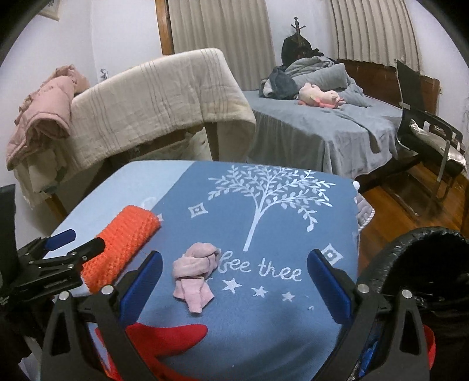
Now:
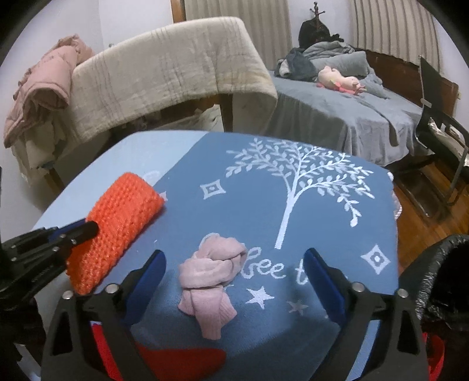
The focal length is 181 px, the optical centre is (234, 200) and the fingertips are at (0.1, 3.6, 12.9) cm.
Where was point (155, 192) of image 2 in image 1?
[152, 215]
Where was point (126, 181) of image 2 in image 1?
[129, 212]
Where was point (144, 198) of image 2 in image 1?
[144, 219]
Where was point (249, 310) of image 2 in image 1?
[224, 295]
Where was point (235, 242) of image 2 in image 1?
[210, 245]
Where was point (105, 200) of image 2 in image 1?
[111, 228]
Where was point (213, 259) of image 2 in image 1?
[195, 257]
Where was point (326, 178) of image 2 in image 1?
[290, 194]
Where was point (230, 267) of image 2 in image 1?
[207, 262]
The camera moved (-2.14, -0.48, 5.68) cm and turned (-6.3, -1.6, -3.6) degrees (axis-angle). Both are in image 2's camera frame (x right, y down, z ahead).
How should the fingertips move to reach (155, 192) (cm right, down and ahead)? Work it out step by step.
Same point in image 1: (152, 215)
Lens distortion: small
With the camera's turn undone = (152, 215) rotated by (6.3, 1.6, 3.6) degrees = (158, 190)
Parallax in x = 158 - 155 = 3 px, too small to triangulate
Depth ≈ 18.1 cm
Right of the camera ≈ -8.5 cm
Down from the camera ≈ -0.8 cm
Offset = (right, down, depth) - fingertips = (-8.5, -0.8, 18.1) - (0.1, 3.6, 12.9) = (-8.6, -4.4, 5.2) cm
Is that point where the fingertips would close? no
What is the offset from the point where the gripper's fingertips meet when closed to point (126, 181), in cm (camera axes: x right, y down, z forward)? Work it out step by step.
Same point in image 1: (129, 212)
Lens distortion: too large to triangulate
Depth ≈ 18.9 cm
Right of the camera ≈ -13.0 cm
Down from the camera ≈ -2.2 cm
Offset = (right, down, depth) - fingertips = (-13.0, -2.2, 18.9) - (0.1, 3.6, 12.9) = (-13.1, -5.8, 6.0) cm
Is that point where the fingertips would close? no
